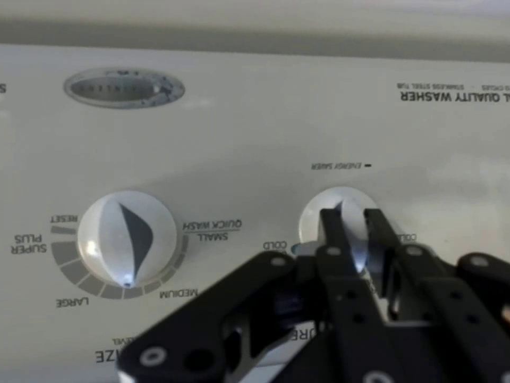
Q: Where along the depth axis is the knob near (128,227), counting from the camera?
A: Its depth is about 14.7 centimeters.
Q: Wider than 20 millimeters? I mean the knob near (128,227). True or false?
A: true
